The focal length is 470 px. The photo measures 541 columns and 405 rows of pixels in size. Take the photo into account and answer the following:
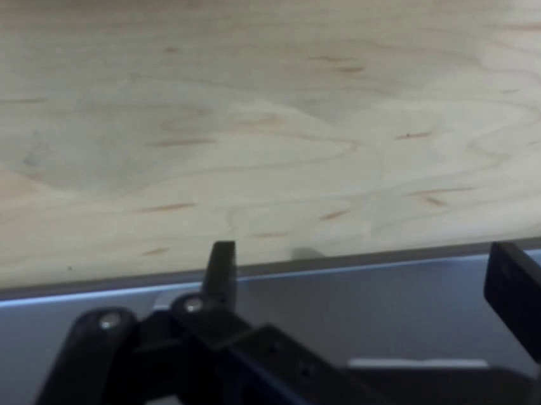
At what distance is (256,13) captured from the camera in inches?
6.54

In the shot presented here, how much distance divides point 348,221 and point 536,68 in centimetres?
9.3

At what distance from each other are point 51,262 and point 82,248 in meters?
0.01

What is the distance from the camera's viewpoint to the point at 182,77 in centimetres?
17.0

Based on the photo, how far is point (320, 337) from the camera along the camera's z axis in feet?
0.61

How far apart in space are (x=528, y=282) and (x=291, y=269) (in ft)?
0.27

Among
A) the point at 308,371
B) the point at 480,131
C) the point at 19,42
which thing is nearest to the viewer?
the point at 308,371

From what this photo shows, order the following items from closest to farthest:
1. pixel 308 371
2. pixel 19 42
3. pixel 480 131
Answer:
pixel 308 371, pixel 19 42, pixel 480 131

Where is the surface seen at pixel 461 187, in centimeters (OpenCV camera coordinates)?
(7.8, -0.6, 19.0)

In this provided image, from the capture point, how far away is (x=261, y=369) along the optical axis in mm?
86

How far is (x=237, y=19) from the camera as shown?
0.17 m

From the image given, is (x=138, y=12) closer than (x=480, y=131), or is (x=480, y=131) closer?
(x=138, y=12)

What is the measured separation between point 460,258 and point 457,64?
0.246ft

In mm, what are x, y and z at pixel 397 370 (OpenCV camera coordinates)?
(26, 34, 94)

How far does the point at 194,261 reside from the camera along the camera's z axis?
7.43 inches

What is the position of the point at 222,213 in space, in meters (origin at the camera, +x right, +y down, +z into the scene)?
(-0.019, 0.004, 0.184)

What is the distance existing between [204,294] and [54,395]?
44 mm

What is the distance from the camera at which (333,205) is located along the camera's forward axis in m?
0.19

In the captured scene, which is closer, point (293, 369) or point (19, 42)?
point (293, 369)

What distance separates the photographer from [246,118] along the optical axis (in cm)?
17.5

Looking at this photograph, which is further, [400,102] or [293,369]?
[400,102]

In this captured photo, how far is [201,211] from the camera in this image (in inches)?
7.22

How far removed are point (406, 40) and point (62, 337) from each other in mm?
172
